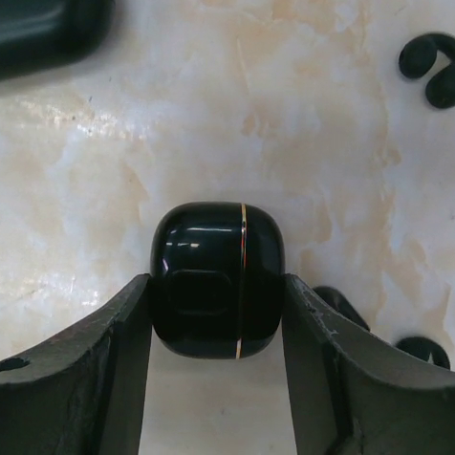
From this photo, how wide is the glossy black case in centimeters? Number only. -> 4.2
